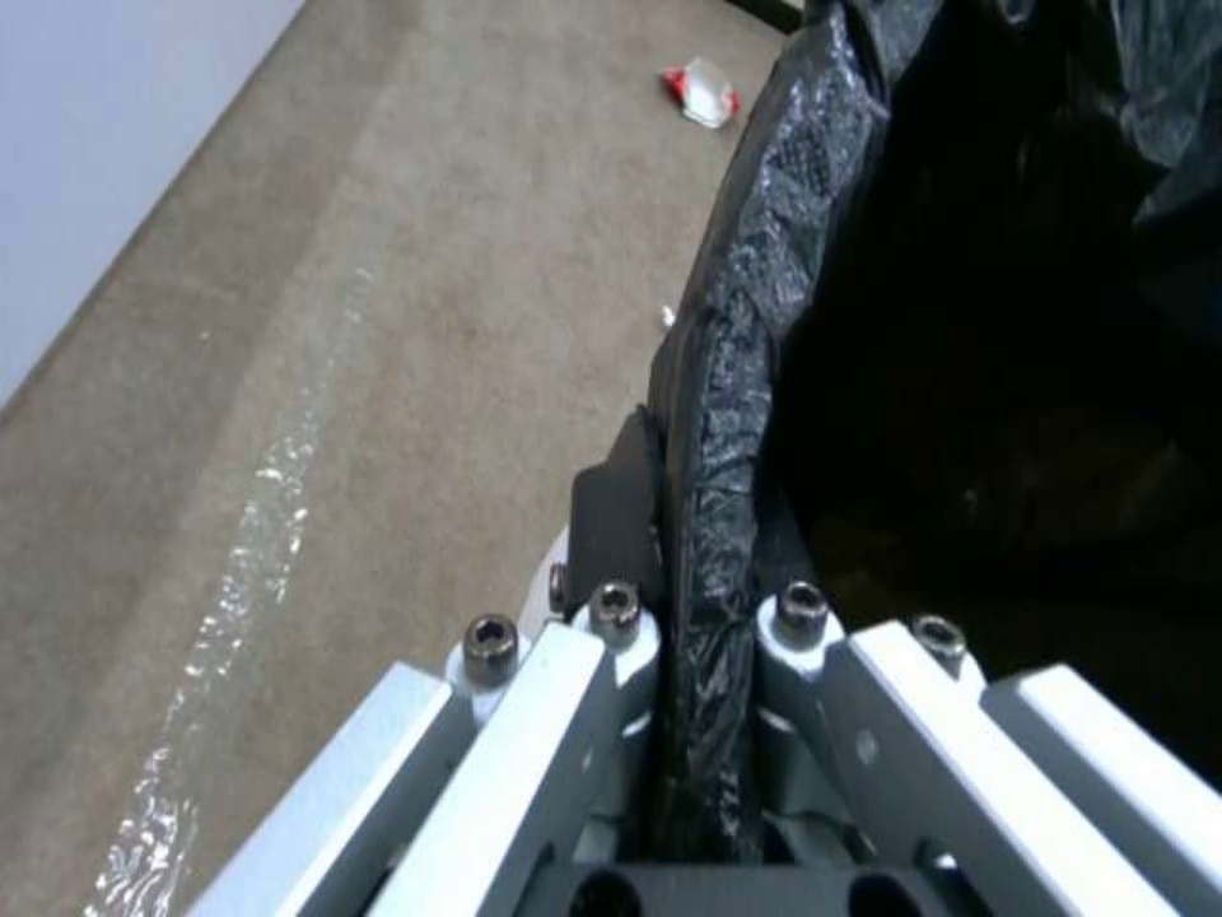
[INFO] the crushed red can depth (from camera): 45.7 inches
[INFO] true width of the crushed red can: 3.9 inches
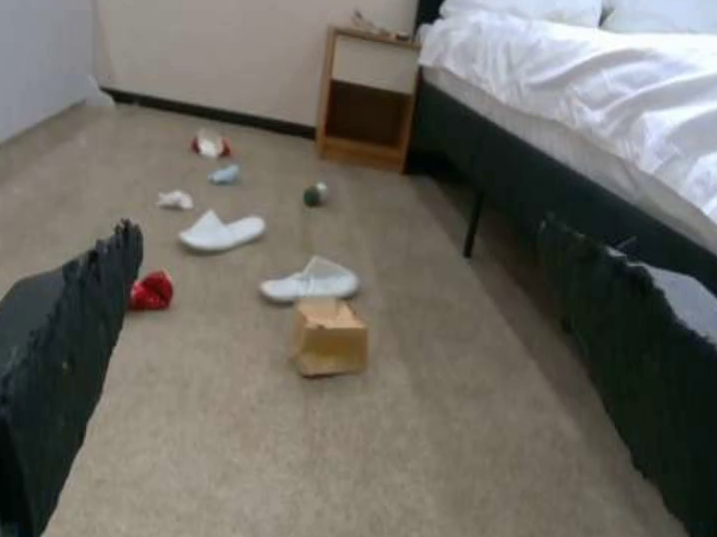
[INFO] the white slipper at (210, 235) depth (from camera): 51.0 inches
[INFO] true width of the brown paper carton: 5.5 inches
